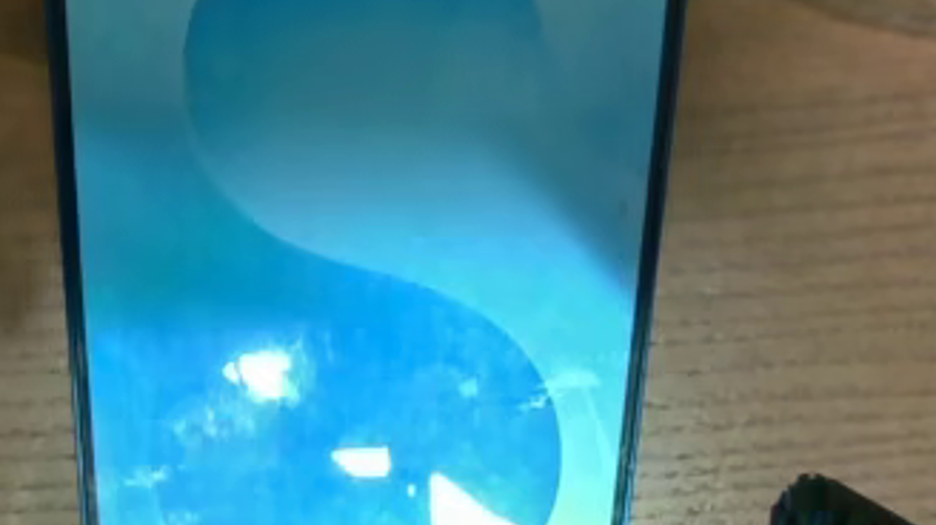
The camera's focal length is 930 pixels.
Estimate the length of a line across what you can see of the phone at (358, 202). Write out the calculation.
Real size: about 7.5 cm
Edge pixels: (61, 202), (660, 202)
Size in pixels = 660 - 61 = 599 px
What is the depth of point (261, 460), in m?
0.124
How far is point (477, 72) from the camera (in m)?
0.111
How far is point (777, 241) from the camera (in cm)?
12.8
